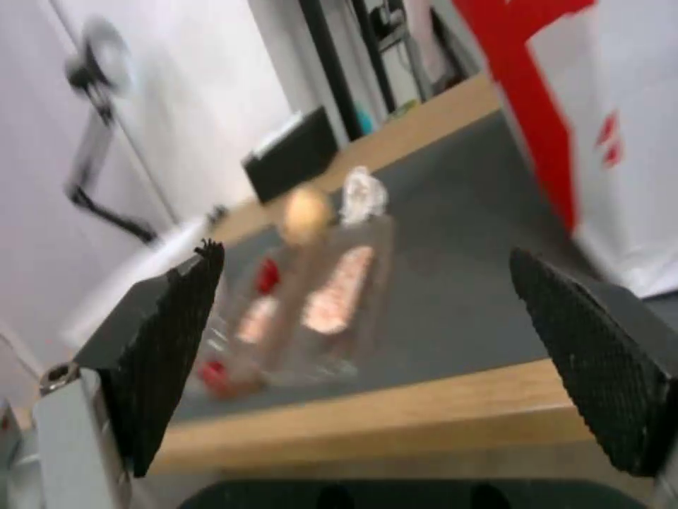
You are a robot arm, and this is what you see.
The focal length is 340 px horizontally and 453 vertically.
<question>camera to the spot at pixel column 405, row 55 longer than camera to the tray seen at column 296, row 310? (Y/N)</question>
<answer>Y.</answer>
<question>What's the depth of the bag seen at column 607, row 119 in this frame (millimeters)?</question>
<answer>~179 mm.</answer>
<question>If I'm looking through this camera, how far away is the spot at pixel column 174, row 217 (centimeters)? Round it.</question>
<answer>~120 cm.</answer>
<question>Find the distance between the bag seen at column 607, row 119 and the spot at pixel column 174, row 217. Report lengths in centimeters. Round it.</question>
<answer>~125 cm.</answer>
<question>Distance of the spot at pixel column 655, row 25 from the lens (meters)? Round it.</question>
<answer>~0.16 m.</answer>
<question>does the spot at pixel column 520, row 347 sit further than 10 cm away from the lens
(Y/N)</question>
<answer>Y.</answer>
